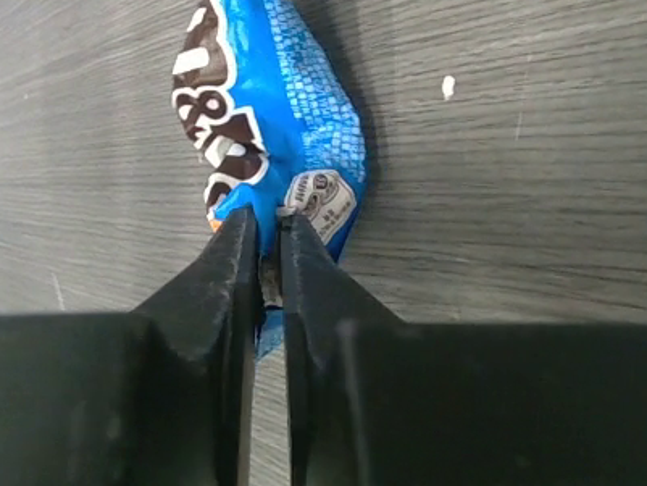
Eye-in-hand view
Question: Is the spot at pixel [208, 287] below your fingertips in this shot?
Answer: yes

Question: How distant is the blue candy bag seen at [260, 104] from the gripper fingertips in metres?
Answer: 0.033

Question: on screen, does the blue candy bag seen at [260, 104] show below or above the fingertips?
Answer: above

